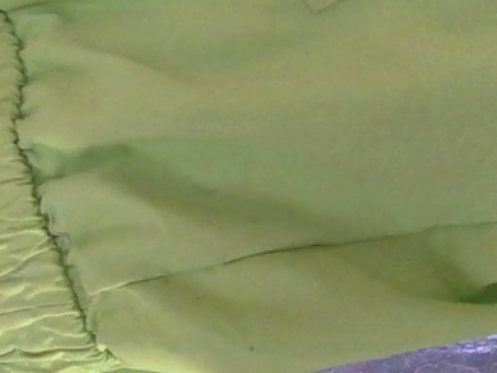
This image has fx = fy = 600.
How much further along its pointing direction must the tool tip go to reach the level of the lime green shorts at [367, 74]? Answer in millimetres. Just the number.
82
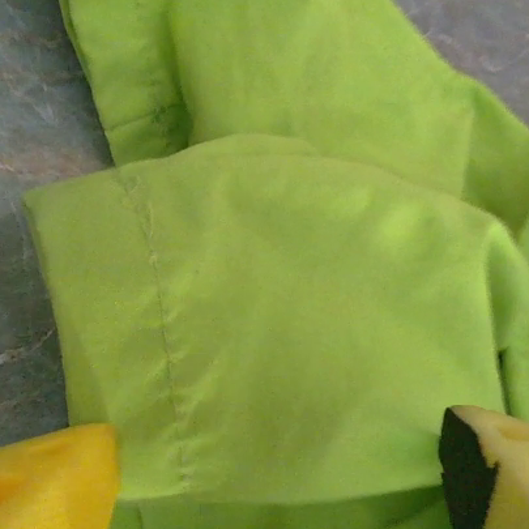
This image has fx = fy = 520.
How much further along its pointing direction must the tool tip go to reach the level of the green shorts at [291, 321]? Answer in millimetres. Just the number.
28
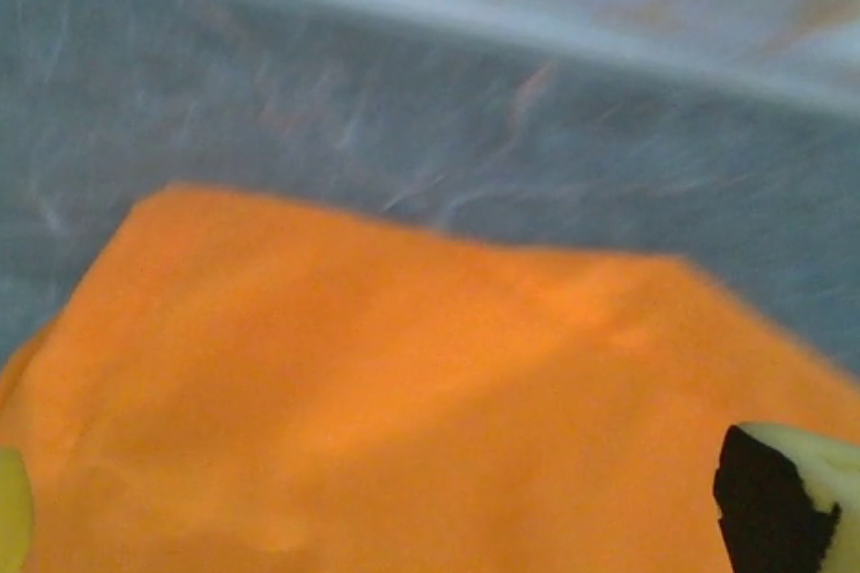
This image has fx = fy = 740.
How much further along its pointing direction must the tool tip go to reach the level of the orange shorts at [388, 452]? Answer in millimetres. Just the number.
109
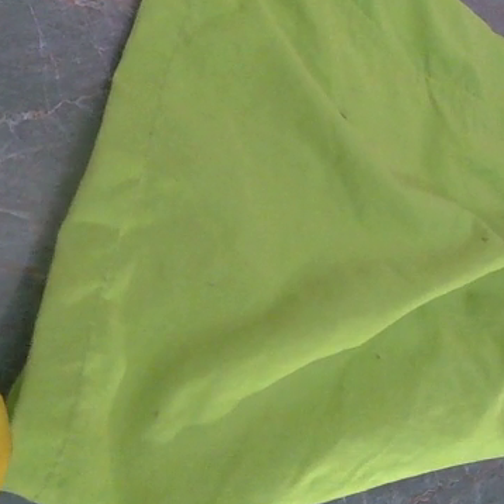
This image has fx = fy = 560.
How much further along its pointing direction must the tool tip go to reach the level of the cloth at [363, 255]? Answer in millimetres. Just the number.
143
